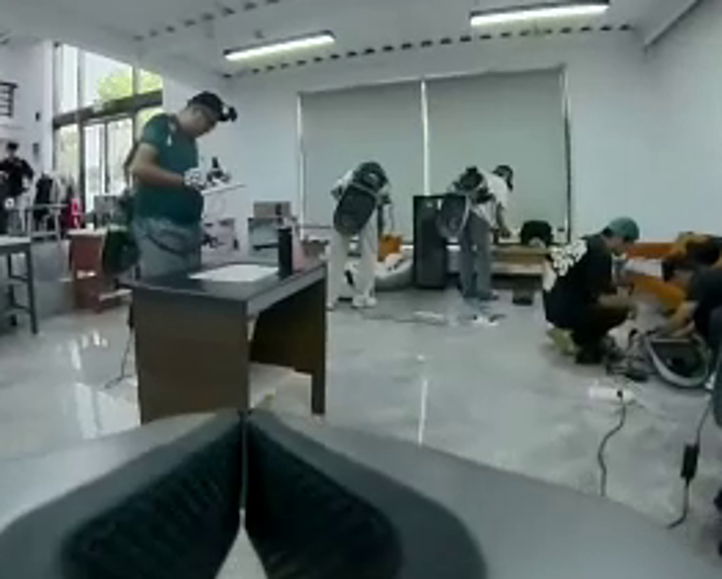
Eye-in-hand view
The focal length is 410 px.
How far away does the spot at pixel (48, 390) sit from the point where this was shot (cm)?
191.6
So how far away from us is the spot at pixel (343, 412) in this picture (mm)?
2116
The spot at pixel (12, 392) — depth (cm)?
179.1
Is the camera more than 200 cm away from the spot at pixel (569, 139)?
Yes.
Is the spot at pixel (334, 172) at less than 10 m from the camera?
Yes.
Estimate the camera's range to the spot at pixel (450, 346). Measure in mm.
3101
